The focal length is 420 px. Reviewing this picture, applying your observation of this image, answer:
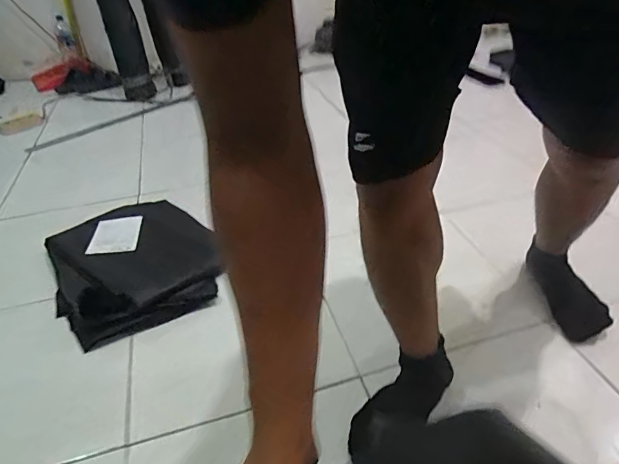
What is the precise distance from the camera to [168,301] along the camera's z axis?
0.897 metres

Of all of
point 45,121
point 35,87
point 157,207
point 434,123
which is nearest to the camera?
point 434,123

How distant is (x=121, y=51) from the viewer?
1.920 meters

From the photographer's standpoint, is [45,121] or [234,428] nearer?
[234,428]

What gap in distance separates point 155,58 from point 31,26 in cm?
79.9

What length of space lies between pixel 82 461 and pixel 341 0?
750 millimetres

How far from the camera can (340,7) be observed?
484 millimetres

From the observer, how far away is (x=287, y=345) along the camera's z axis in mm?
353

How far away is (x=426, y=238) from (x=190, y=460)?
0.502 m

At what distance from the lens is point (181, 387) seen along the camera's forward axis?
0.777 metres

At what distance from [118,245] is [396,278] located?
2.341 feet

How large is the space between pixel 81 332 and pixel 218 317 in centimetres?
26.2

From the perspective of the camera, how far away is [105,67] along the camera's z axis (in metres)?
2.180

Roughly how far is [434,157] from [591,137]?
0.229 metres

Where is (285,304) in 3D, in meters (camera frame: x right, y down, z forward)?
(-0.020, 0.061, 0.356)

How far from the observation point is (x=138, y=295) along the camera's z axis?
894mm

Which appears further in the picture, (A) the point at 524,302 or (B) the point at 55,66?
(B) the point at 55,66

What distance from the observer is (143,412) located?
2.387ft

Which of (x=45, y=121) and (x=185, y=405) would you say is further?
(x=45, y=121)

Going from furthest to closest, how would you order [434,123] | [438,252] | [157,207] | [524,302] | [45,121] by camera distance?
1. [45,121]
2. [157,207]
3. [524,302]
4. [438,252]
5. [434,123]

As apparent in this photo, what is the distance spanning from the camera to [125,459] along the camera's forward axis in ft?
2.157

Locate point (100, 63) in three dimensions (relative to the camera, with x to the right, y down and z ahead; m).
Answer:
(-1.086, -0.872, 2.198)

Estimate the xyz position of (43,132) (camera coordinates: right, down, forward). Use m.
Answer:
(-1.074, -0.404, 1.712)
